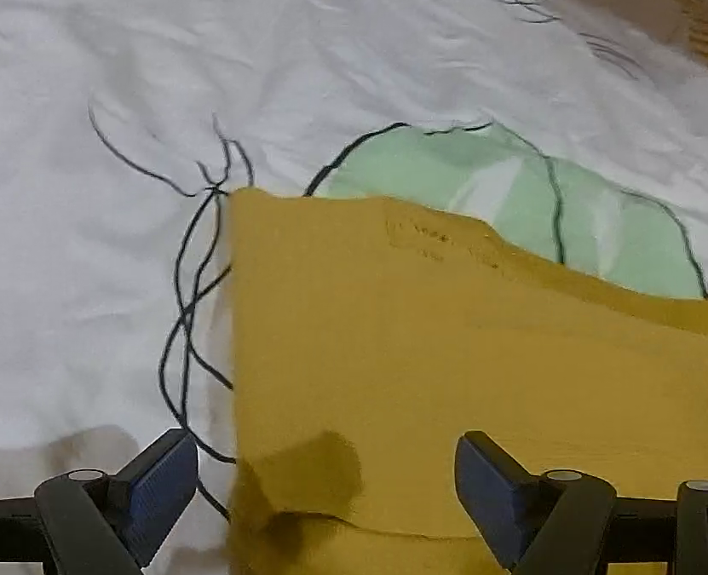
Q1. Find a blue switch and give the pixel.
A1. Not in frame.

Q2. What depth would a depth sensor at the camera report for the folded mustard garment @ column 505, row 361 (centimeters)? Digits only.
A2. 23.7

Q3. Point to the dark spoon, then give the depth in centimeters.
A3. Can't see any dark spoon.

